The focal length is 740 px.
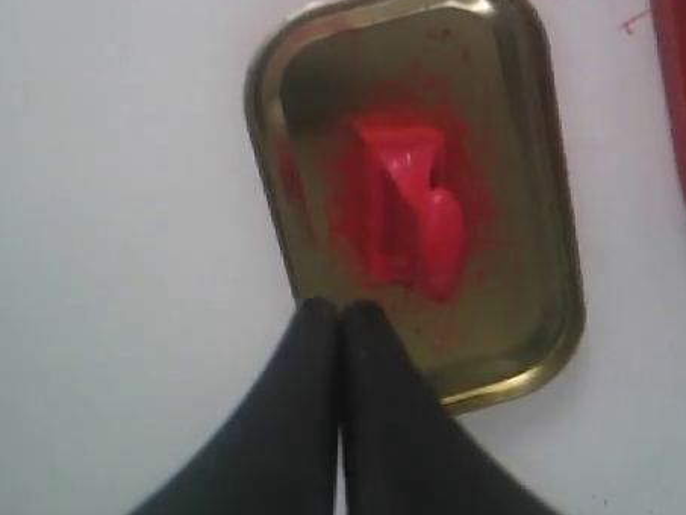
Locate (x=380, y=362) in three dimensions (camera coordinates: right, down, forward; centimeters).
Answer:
(0.5, 1.4, 10.1)

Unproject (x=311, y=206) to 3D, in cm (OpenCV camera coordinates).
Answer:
(-0.9, -1.5, 21.9)

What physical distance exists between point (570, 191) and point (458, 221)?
0.241ft

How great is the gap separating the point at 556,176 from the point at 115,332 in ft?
0.465

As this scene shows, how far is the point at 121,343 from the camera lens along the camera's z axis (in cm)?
23.0

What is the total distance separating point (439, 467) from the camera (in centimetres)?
7.8

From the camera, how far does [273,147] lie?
21.1 centimetres

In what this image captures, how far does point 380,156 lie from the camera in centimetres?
19.8

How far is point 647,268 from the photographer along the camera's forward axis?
246 mm

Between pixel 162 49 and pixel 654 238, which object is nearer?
pixel 162 49

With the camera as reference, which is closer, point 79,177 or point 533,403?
point 79,177

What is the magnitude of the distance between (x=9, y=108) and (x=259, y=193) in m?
0.072

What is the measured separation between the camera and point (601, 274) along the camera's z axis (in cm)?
24.5

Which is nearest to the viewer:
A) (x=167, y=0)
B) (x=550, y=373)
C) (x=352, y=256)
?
(x=167, y=0)

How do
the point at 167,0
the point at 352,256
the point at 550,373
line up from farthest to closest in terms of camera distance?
the point at 550,373, the point at 352,256, the point at 167,0

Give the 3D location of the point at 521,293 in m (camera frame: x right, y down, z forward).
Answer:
(0.056, 0.011, 0.238)

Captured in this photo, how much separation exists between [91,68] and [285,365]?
13.5 cm

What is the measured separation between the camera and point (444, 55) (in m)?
0.209

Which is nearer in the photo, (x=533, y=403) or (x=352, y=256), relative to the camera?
(x=352, y=256)

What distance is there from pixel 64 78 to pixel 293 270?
84mm

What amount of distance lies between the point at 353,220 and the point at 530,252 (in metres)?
0.057

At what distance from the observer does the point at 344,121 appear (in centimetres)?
21.2

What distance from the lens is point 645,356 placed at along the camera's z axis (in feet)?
0.848
